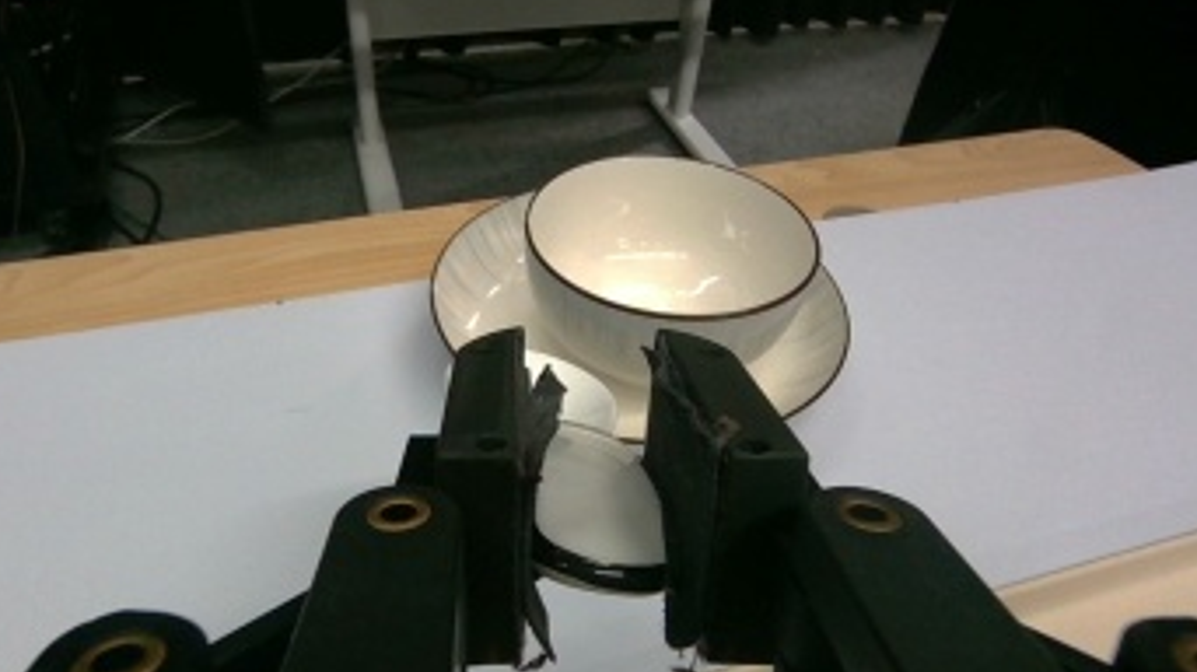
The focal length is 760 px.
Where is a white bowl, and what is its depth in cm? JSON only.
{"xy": [673, 246], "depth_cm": 34.7}
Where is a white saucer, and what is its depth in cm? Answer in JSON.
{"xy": [477, 278], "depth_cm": 35.6}
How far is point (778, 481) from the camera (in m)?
0.076
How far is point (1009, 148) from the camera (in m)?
0.556
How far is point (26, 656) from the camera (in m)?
0.241
